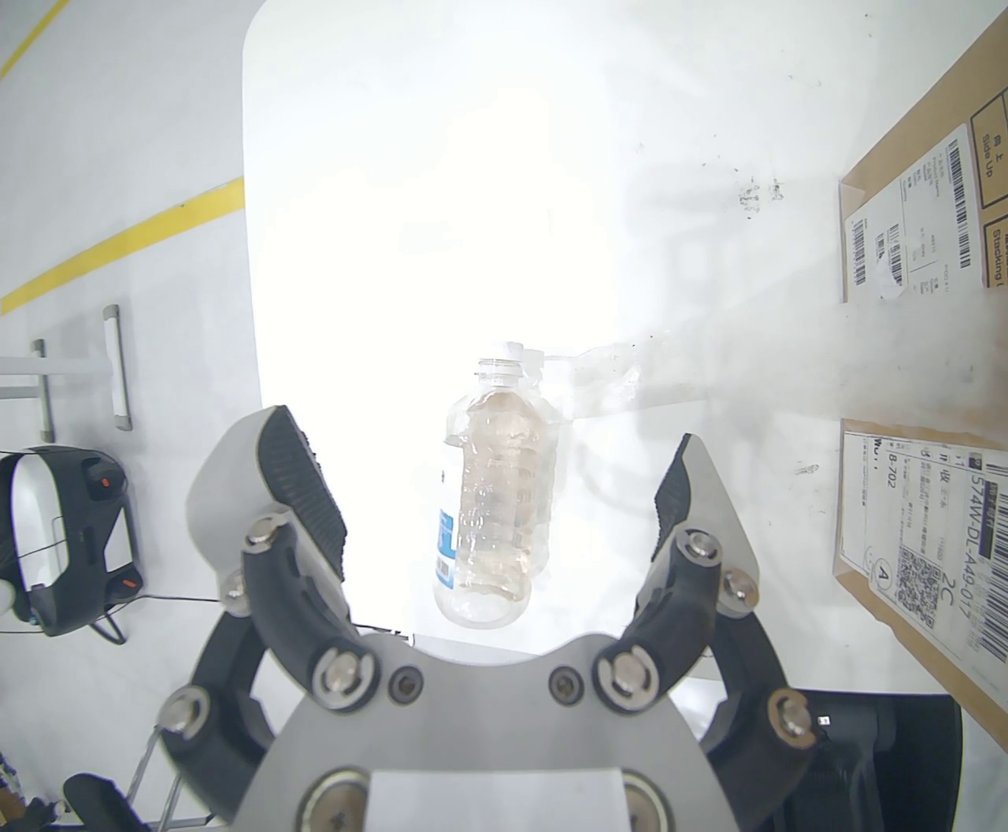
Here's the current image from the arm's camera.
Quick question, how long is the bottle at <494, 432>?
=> 19 centimeters
